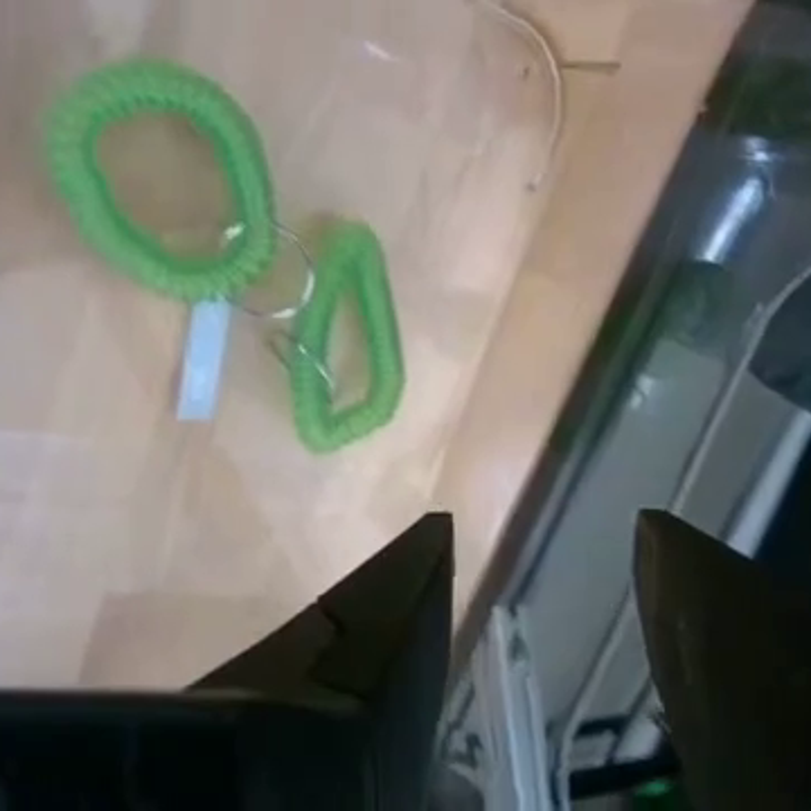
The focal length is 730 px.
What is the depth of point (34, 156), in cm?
15.3
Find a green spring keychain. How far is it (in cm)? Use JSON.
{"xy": [136, 88], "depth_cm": 15.7}
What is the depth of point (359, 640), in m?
0.066
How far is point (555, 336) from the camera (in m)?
0.260
